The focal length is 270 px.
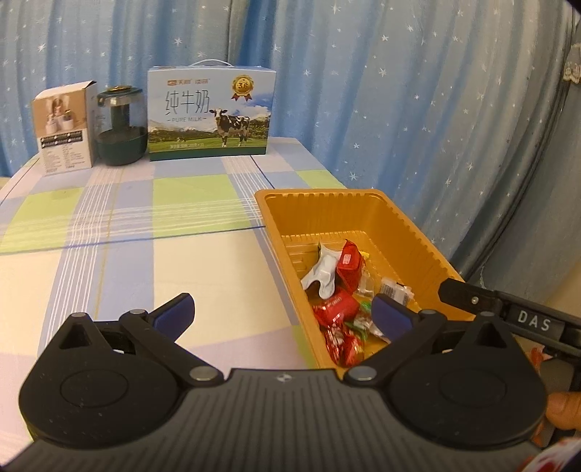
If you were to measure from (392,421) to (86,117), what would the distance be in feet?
2.078

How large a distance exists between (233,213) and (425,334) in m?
0.378

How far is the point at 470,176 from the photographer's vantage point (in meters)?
0.862

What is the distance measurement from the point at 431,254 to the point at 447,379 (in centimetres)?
31.0

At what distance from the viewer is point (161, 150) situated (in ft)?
1.734

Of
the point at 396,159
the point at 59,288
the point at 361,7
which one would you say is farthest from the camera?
the point at 396,159

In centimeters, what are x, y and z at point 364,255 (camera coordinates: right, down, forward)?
(11.6, 3.6, 38.2)

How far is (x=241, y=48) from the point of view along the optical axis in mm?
611

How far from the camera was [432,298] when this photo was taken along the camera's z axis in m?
0.306

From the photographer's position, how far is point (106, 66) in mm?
597

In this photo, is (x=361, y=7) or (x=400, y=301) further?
(x=361, y=7)

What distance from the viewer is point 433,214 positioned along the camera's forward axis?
1.013 m

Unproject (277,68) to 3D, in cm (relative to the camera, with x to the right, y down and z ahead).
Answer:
(-1.9, -44.5, 65.4)

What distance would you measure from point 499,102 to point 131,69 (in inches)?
49.32

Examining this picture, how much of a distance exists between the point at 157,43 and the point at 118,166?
445 millimetres

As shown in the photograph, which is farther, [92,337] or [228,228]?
[228,228]

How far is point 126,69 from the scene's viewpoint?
0.621 meters

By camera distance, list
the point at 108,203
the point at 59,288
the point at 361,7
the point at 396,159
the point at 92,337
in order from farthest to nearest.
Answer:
the point at 396,159, the point at 361,7, the point at 108,203, the point at 59,288, the point at 92,337

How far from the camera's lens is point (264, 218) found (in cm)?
32.2

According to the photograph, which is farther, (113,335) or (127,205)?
(127,205)

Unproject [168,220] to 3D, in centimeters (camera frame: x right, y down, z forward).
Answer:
(-17.4, -1.4, 38.6)

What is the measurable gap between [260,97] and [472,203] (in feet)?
2.941

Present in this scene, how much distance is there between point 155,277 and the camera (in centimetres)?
30.0
